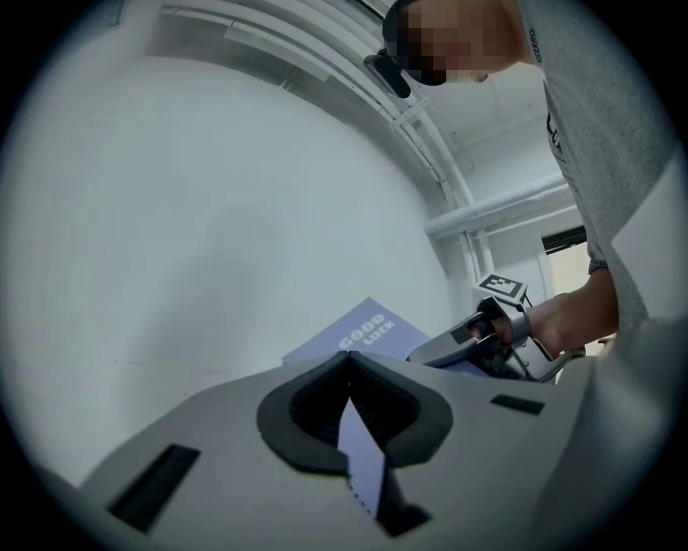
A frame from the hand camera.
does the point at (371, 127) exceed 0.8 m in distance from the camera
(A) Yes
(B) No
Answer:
(A) Yes
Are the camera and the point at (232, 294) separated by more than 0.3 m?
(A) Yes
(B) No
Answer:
(A) Yes
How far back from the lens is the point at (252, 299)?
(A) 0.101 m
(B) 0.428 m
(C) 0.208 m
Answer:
(B) 0.428 m
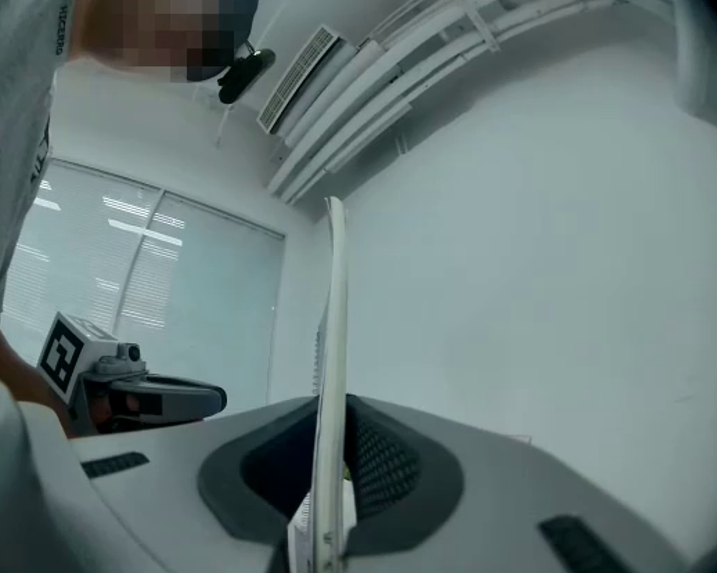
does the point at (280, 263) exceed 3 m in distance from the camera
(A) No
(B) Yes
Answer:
(A) No
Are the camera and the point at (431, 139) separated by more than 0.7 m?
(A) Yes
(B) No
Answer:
(A) Yes
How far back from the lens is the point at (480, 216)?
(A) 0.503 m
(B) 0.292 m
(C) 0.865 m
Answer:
(C) 0.865 m
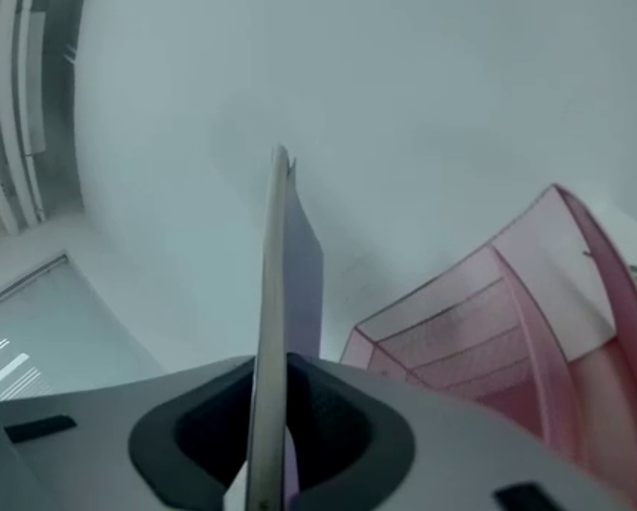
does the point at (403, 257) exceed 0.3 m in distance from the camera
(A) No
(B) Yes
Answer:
(B) Yes
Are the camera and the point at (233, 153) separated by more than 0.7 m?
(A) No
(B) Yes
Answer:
(A) No
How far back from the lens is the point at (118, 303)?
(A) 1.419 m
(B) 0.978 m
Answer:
(B) 0.978 m
